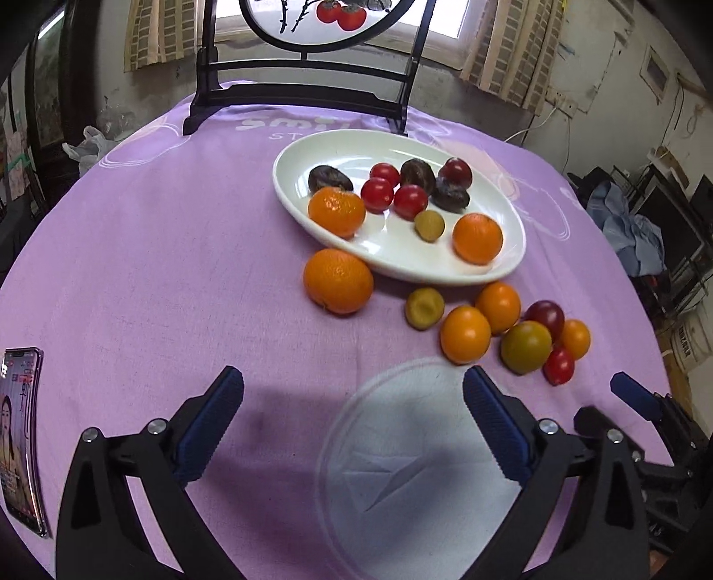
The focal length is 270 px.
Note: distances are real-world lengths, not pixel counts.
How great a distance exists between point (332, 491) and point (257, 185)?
0.863 ft

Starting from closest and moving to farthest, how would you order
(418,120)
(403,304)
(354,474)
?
(354,474) → (403,304) → (418,120)

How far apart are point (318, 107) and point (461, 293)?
0.377m

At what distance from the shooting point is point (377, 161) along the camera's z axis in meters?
0.303

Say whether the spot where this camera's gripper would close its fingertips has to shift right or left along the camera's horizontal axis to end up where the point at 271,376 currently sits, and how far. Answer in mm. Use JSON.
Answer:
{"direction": "left", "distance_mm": 47}

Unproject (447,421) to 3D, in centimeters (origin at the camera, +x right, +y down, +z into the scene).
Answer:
(5.8, 7.8, 14.9)

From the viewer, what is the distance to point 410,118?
1.503 ft

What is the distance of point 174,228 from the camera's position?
19.9 cm

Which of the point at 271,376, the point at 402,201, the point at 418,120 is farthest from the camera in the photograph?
the point at 418,120

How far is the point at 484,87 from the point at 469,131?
382 millimetres

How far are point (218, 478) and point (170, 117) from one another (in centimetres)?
53.3

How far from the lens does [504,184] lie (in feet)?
1.130

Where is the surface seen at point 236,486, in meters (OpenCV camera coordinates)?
(-0.060, 0.100, 0.107)

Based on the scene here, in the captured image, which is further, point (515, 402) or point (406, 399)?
point (406, 399)

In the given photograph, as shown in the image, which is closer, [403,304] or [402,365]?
[402,365]

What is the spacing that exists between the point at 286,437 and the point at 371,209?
19.8 cm

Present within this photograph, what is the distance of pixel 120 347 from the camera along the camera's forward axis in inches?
5.22

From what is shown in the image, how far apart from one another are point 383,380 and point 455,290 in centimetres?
9.9

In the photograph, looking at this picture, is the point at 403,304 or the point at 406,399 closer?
the point at 406,399

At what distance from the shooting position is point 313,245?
0.700ft

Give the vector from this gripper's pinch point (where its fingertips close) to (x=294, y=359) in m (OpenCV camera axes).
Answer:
(-0.034, 0.004, 0.028)

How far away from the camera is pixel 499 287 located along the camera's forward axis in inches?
7.12

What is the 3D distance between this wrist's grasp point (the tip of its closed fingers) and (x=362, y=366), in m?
0.034

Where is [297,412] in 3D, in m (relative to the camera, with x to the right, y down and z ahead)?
(-0.031, 0.066, 0.140)

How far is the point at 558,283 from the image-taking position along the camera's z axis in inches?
9.78

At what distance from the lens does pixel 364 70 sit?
0.319 m

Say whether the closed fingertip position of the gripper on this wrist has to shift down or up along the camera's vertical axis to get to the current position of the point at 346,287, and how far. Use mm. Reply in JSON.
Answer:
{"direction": "up", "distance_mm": 38}
